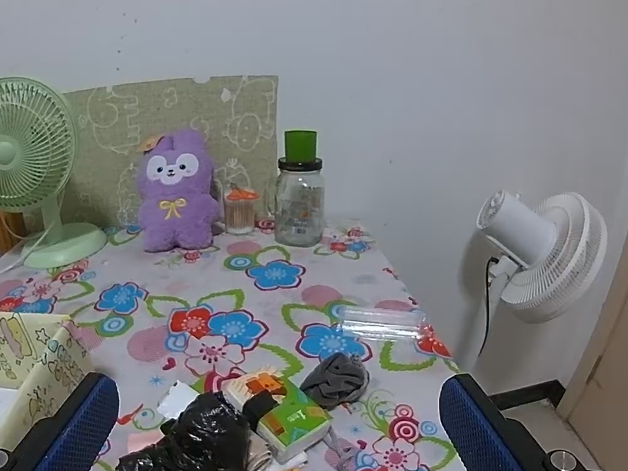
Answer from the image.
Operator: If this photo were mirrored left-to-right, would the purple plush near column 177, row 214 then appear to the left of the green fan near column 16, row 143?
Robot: yes
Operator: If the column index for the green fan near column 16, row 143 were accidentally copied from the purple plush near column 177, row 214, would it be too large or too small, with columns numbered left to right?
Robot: too large
